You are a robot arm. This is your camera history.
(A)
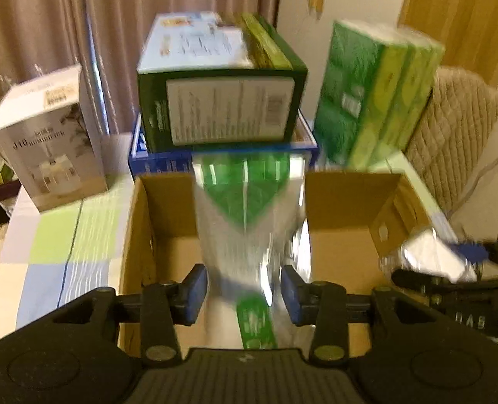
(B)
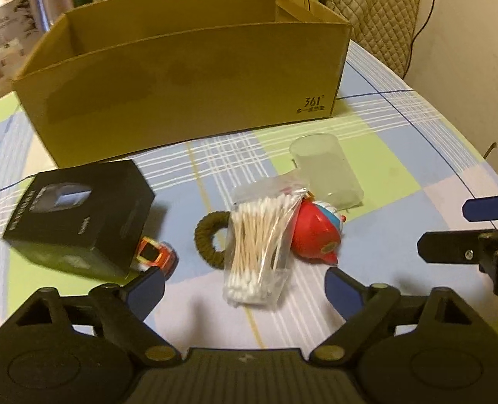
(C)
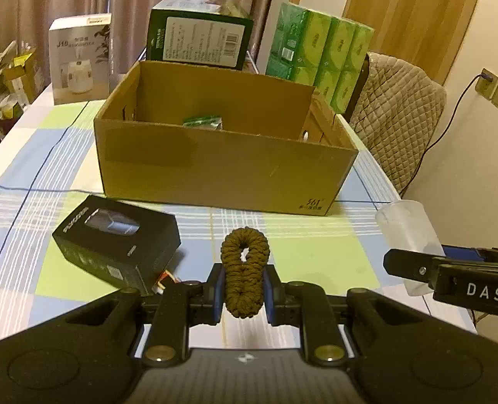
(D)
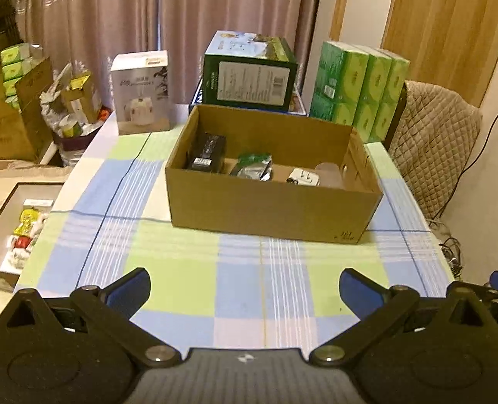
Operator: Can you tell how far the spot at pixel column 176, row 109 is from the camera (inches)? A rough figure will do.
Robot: 30
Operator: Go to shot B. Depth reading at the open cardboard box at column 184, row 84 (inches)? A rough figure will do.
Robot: 10
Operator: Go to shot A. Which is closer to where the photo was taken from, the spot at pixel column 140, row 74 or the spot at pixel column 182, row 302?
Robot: spot at pixel column 182, row 302
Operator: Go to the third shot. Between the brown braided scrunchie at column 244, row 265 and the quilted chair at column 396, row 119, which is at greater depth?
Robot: quilted chair
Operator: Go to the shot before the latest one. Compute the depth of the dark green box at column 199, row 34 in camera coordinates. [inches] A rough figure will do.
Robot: 19
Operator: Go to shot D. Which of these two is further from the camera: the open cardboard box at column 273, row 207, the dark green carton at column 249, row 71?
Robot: dark green carton
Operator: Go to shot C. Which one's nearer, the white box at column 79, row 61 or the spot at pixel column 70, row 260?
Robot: spot at pixel column 70, row 260
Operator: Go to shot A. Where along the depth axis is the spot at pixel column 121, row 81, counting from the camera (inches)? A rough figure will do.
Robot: 47
